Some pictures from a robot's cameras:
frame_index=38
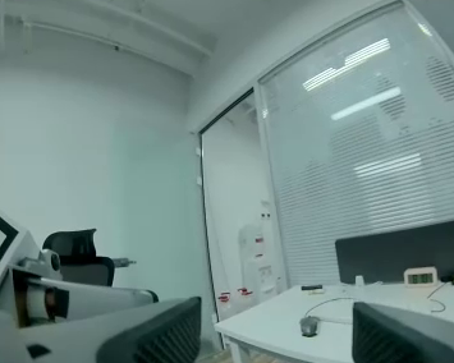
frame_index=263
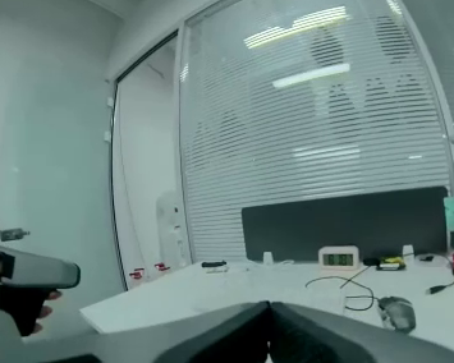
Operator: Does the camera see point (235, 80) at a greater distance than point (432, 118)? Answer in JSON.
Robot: {"value": true}
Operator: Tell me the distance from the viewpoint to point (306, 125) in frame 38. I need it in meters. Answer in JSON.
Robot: {"value_m": 1.18}
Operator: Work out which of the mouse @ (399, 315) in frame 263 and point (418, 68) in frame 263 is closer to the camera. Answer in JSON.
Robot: {"value": "mouse @ (399, 315) in frame 263"}
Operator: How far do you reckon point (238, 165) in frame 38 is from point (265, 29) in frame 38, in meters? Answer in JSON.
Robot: {"value_m": 1.77}
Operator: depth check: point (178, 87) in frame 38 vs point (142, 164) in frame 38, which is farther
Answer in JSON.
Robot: {"value": "point (178, 87) in frame 38"}
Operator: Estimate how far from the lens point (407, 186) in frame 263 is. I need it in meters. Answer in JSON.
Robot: {"value_m": 0.51}
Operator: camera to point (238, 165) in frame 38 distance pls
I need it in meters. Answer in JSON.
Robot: {"value_m": 2.87}
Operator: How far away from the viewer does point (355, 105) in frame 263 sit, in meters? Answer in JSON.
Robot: {"value_m": 0.65}
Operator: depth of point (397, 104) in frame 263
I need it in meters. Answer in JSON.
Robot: {"value_m": 0.55}
